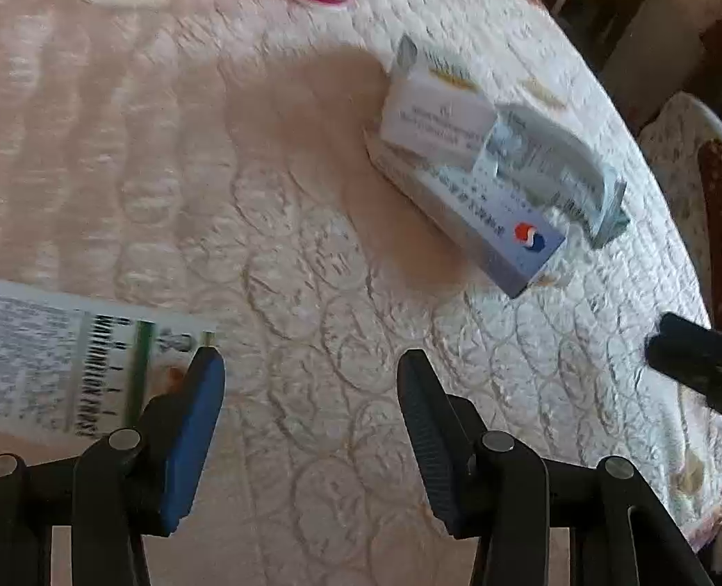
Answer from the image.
Report the depth value at the point at (178, 67). Roughly is fine. Answer: 20 centimeters
What distance separates the point at (237, 316) from the camera? Roughly is fine. Answer: 16 centimeters
Is the point at (12, 414) in excess of 20 centimeters from the lens? Answer: No
How far is the point at (3, 470) from the point at (12, 414)? Roughly is fine. Answer: 8 centimeters
Can you see whether the point at (3, 470) or the point at (347, 548) is farther from the camera? Answer: The point at (347, 548)
